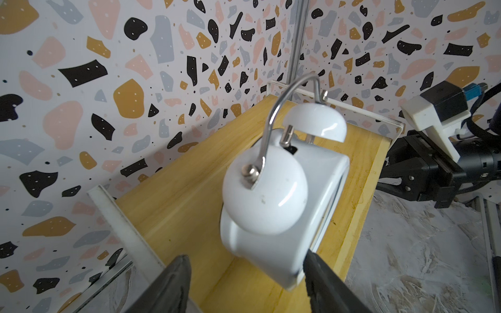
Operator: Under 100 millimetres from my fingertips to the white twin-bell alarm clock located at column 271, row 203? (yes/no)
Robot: Yes.
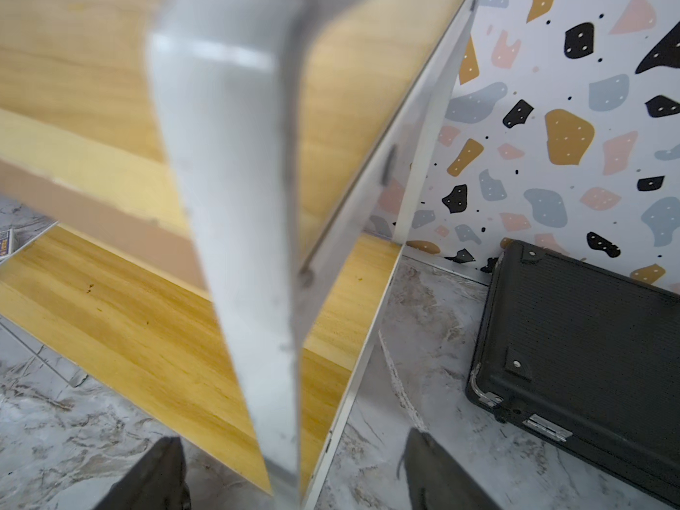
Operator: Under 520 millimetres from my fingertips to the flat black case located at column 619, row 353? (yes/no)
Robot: Yes.
